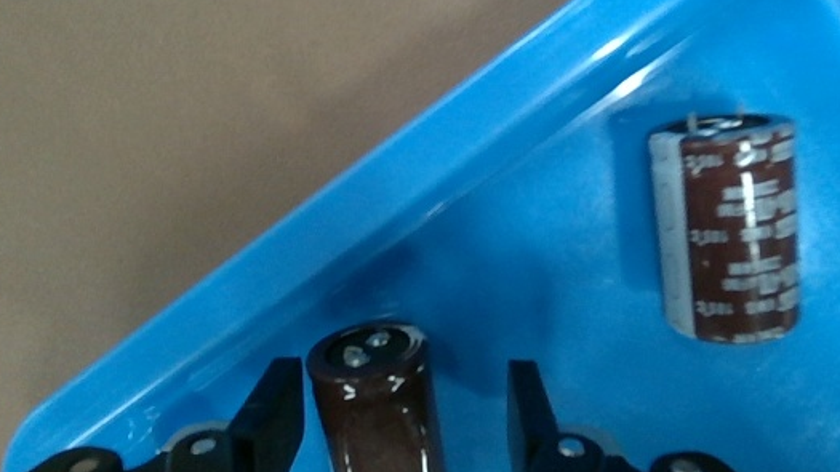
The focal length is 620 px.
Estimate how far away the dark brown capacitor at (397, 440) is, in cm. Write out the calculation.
True size ≈ 2.5 cm
Edge pixels: (331, 450), (438, 434)
Size in pixels = √((438 − 331)² + (450 − 434)²) = 108 px
Depth = focal length × true size / size in pixels = 620 × 2.5 / 108 = 14.4 cm
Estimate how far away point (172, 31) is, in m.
0.153
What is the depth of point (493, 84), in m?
0.120
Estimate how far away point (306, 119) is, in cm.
15.7
